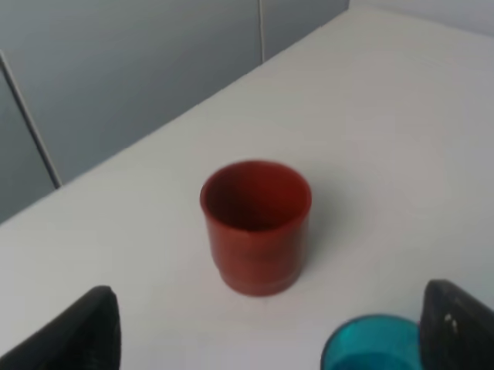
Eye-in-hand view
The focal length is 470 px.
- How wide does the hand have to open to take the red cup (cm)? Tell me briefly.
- It measures about 7.5cm.
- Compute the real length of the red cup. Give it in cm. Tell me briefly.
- Approximately 10.7cm.
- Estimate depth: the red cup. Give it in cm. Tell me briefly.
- Roughly 39.6cm.
